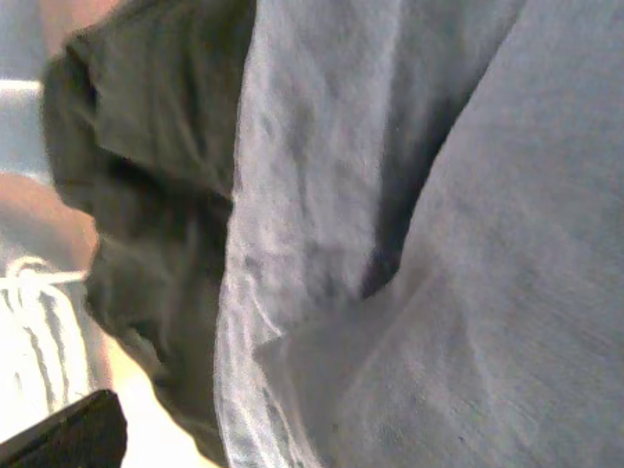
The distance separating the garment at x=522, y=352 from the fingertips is 41mm.
